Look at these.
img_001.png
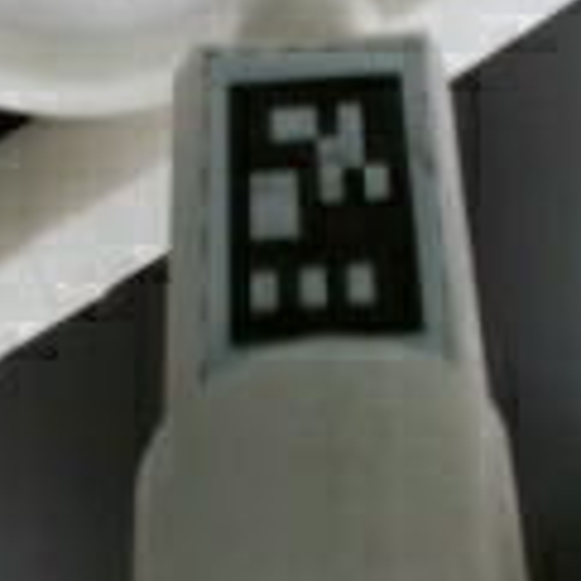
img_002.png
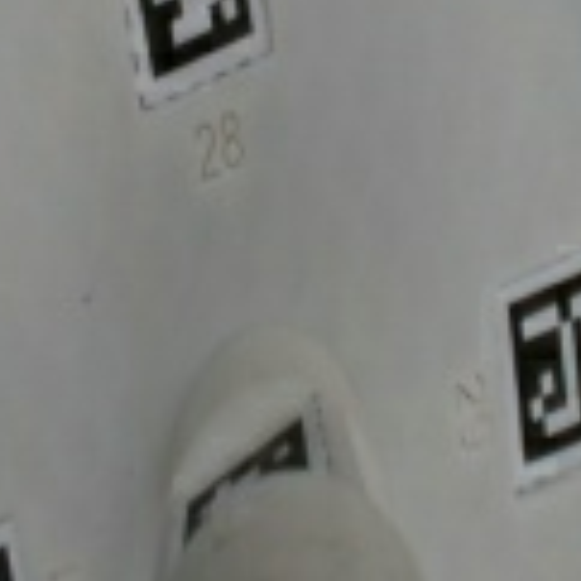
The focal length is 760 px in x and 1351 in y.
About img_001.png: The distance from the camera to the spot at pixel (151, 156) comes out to 0.219 m.
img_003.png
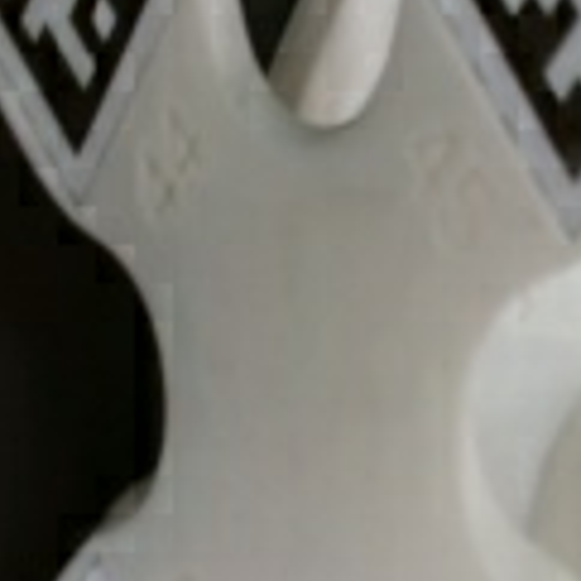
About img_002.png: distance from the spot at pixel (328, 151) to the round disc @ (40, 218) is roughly 0.056 m
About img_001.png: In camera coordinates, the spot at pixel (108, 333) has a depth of 0.285 m.
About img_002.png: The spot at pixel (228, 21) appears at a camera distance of 0.144 m.
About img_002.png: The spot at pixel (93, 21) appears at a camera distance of 0.142 m.
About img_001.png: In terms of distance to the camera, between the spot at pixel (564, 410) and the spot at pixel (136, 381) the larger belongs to the spot at pixel (564, 410).
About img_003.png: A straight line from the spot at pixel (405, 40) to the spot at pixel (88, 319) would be 0.066 m long.
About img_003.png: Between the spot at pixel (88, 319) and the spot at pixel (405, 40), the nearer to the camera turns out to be the spot at pixel (405, 40).
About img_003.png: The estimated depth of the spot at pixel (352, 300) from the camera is 0.095 m.
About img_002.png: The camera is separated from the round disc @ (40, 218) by 0.145 m.
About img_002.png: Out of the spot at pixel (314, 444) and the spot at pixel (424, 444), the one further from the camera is the spot at pixel (424, 444).
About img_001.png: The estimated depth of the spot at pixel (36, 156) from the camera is 0.230 m.
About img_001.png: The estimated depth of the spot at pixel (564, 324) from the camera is 0.351 m.
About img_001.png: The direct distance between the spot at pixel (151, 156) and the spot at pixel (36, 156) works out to 0.038 m.
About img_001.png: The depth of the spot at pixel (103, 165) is 0.222 m.
